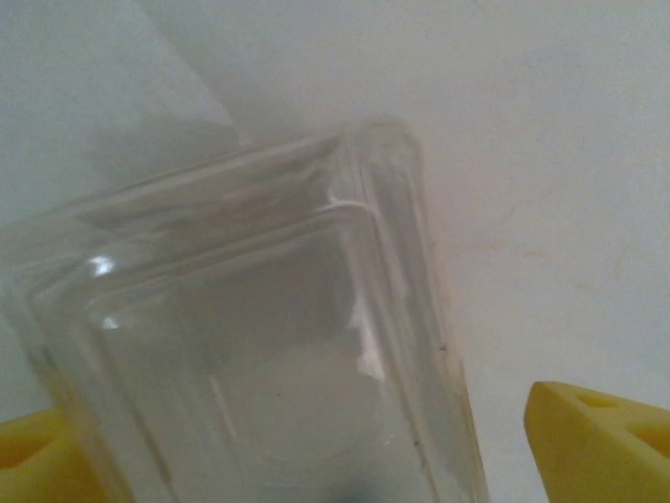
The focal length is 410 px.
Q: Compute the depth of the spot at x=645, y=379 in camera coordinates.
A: 177 mm.
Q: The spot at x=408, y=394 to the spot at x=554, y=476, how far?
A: 56 mm.
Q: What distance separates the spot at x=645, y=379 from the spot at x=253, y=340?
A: 173 mm.
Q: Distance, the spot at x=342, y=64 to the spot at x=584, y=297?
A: 123 mm.
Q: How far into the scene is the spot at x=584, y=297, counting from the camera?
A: 154 mm.
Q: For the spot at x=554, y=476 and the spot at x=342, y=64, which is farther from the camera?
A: The spot at x=342, y=64.
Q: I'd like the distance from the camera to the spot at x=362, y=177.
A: 115 mm.
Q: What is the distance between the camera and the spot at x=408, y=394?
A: 135 mm.
